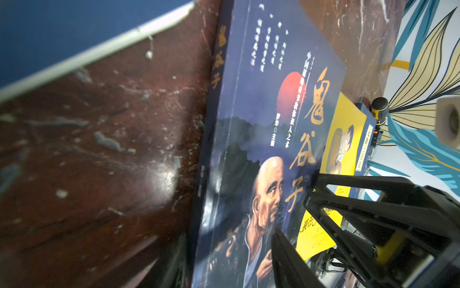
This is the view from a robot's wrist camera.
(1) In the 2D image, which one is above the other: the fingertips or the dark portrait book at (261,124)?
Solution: The dark portrait book at (261,124)
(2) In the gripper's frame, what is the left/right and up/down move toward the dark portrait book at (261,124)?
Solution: Right: 2.0 cm, then up: 5.3 cm
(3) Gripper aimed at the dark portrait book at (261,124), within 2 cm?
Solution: No
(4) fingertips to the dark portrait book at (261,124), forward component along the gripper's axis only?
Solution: 3.3 cm
